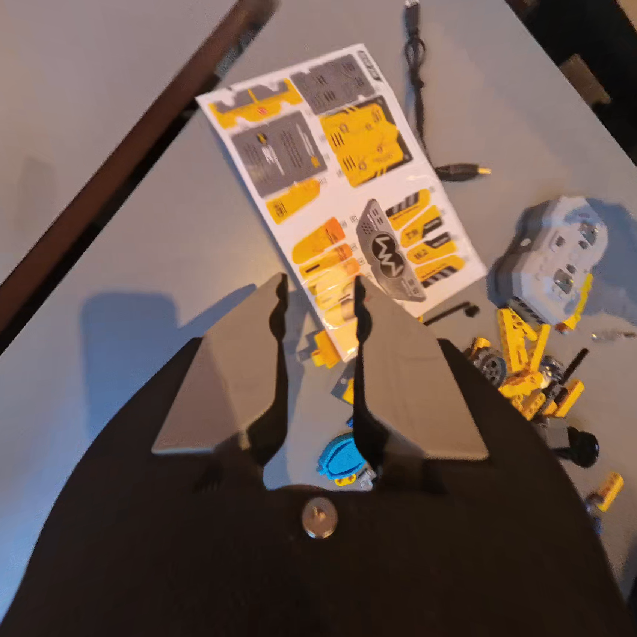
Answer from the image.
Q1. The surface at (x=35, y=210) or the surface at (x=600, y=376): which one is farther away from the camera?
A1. surface at (x=600, y=376)

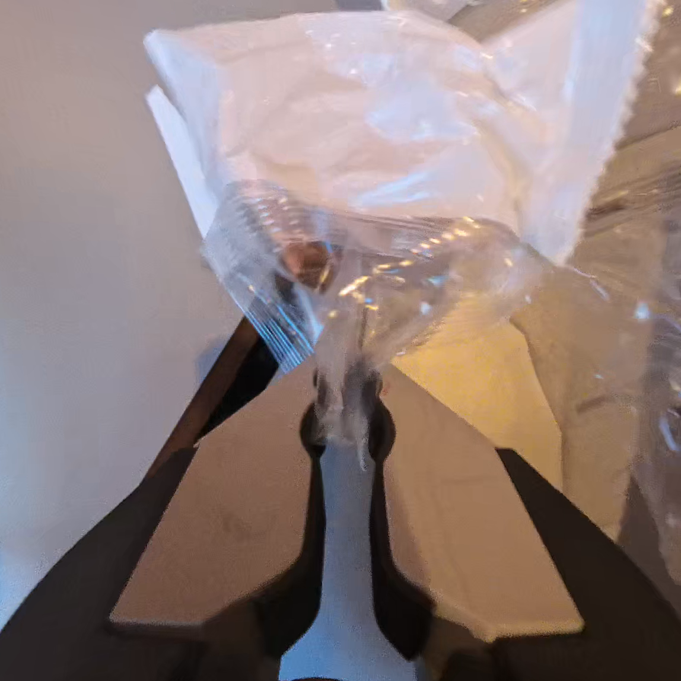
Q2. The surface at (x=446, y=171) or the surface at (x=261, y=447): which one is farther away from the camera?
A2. surface at (x=446, y=171)

